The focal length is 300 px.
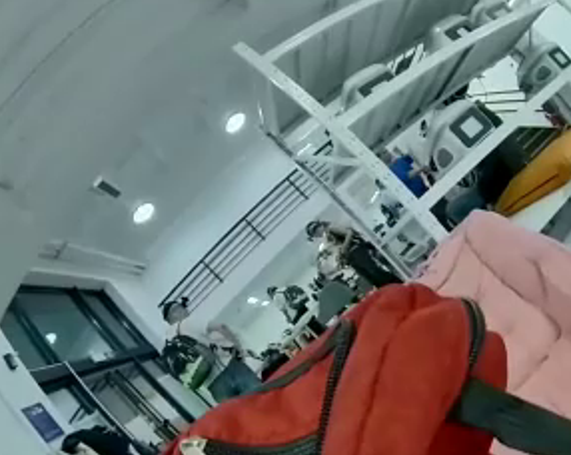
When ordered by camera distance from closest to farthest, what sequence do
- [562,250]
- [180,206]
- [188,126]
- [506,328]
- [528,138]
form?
[562,250] < [506,328] < [528,138] < [188,126] < [180,206]

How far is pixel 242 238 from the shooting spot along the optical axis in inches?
272.70

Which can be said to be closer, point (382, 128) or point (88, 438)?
point (382, 128)

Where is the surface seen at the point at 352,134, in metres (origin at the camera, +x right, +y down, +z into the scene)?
(0.237, -0.351, 1.148)

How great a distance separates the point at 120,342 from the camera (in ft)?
18.303

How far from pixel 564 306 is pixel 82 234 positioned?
689.7 cm

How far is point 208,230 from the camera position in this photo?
23.137ft

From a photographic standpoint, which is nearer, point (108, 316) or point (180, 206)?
point (108, 316)

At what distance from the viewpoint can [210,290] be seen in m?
6.718

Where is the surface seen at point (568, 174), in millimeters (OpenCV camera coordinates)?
(1149, -323, 1000)

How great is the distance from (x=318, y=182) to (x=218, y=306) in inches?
215.28

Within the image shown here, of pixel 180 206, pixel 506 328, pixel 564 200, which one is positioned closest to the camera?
pixel 506 328

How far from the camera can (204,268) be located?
6866 millimetres

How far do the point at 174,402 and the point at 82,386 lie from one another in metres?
1.913

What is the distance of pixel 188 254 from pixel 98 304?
225.9cm

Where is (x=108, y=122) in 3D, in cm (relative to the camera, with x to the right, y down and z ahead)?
(-264.9, -169.7, 458.1)

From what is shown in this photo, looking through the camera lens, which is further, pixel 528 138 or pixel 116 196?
pixel 116 196

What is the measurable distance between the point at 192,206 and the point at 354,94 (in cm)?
623.4

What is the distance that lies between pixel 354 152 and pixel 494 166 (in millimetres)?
1354

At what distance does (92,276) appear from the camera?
6.056 meters

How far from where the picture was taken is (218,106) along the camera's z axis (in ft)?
20.089

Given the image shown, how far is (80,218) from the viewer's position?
17.734 feet

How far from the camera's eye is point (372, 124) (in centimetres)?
145.7
